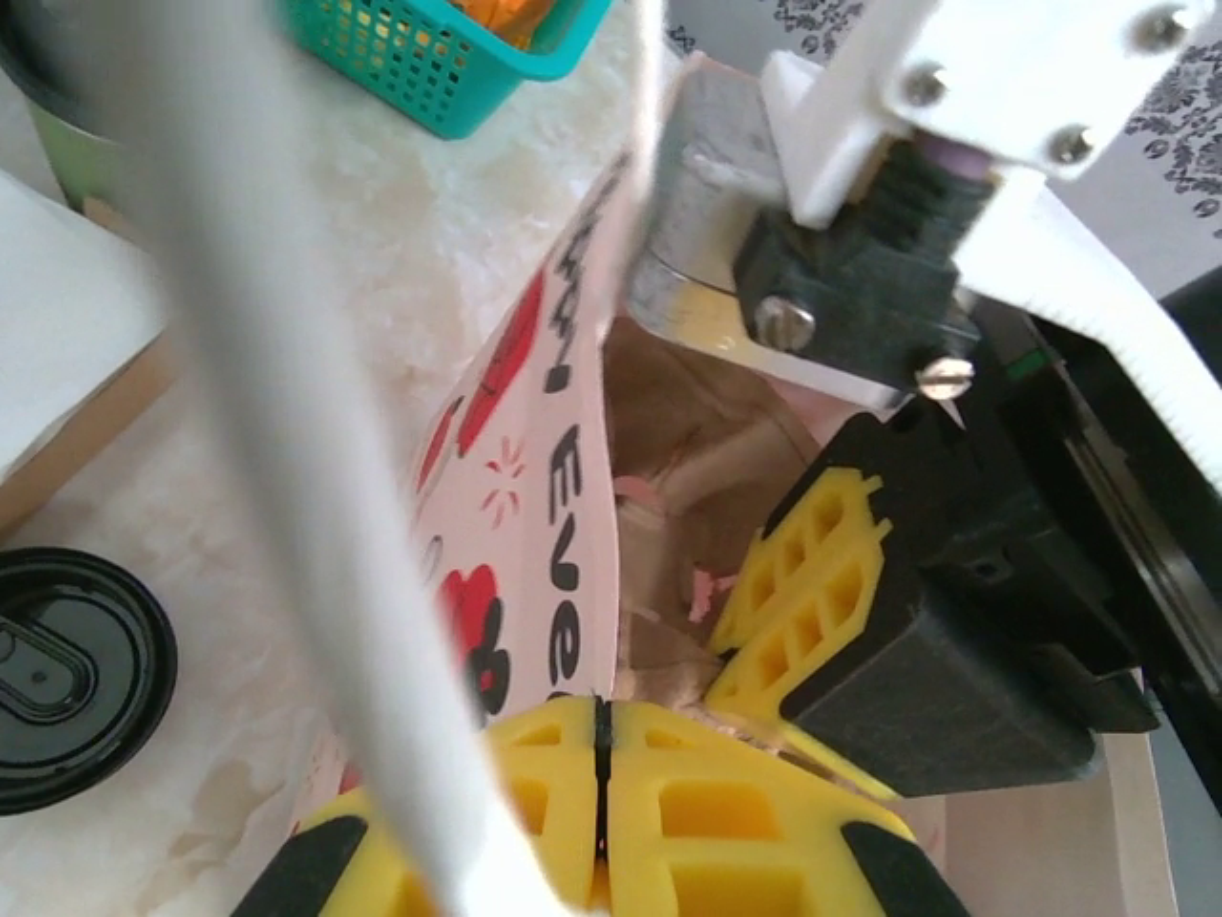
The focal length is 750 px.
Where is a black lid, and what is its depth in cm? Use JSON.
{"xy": [86, 639], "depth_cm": 28.3}
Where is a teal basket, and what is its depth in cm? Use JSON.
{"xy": [422, 56], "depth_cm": 40.3}
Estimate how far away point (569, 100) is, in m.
0.53
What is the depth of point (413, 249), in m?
0.43
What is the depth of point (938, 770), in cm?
13.4
